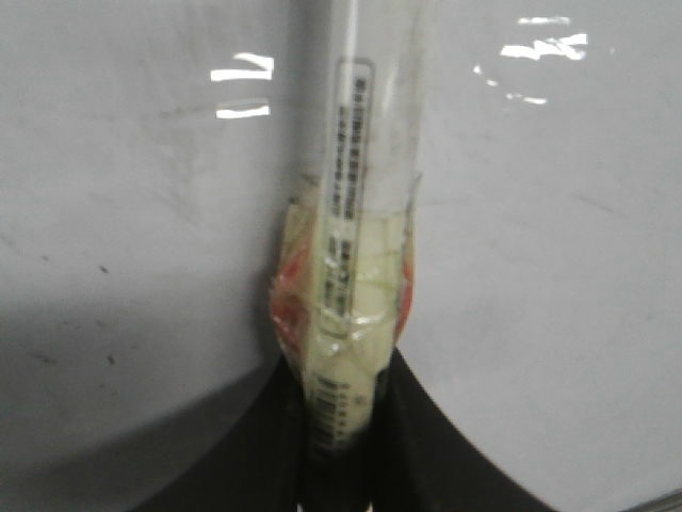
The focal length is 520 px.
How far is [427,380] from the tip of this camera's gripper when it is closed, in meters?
0.03

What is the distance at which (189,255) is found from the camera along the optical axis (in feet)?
0.34

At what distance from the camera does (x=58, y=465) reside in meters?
0.11

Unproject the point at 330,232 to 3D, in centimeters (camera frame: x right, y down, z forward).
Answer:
(-0.2, 0.0, 7.9)

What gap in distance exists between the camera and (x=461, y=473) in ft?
0.23

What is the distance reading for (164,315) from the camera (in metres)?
0.10

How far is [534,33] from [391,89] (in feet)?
0.16

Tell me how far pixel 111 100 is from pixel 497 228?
0.08 meters

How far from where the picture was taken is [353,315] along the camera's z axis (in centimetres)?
8.1

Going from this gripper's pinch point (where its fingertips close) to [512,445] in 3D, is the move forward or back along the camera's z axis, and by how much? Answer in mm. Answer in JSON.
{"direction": "forward", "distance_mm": 32}

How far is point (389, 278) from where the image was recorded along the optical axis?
8.0 cm

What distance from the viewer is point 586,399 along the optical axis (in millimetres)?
151

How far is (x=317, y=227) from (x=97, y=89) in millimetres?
44

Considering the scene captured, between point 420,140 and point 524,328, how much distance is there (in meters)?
0.06

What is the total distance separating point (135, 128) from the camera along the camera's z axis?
0.302 feet

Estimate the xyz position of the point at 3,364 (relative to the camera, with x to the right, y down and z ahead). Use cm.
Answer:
(-6.4, 2.4, 10.0)

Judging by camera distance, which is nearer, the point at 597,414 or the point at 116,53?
the point at 116,53

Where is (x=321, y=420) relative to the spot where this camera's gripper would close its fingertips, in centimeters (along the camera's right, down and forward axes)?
(-0.3, -0.2, -2.8)

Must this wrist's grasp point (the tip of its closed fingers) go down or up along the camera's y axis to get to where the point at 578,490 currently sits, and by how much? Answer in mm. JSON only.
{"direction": "down", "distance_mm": 46}

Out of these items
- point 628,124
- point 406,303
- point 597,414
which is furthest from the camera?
point 597,414

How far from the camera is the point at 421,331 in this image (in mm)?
126

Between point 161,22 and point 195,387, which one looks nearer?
point 161,22

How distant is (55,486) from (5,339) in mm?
36

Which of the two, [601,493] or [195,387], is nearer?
[195,387]

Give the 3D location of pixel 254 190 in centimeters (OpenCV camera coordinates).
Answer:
(-1.7, -0.8, 9.9)

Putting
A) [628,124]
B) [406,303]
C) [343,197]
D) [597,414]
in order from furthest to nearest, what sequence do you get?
[597,414] → [628,124] → [406,303] → [343,197]

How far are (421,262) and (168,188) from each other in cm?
5.6
